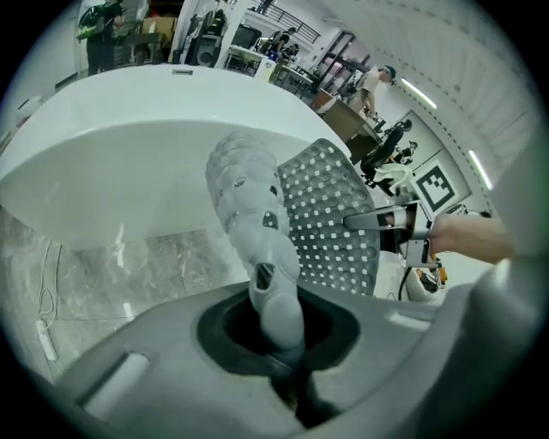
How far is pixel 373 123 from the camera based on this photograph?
119.4 centimetres

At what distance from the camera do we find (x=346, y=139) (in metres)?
1.183

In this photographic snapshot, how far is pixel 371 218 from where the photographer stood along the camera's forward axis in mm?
177

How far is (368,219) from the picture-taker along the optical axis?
18.0 cm

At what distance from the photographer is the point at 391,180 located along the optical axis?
3.817 ft

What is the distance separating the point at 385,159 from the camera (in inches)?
47.88
